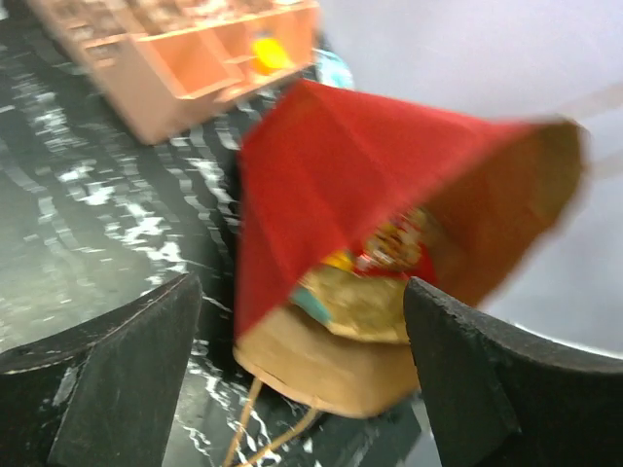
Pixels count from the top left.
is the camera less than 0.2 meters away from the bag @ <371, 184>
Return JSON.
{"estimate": false}
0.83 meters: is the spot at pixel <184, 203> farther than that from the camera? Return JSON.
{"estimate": false}
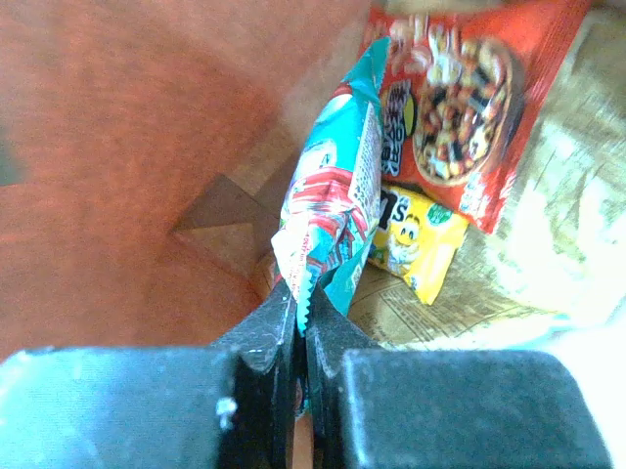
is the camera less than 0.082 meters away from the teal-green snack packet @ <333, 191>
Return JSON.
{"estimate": false}
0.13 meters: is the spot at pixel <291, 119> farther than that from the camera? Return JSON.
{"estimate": true}
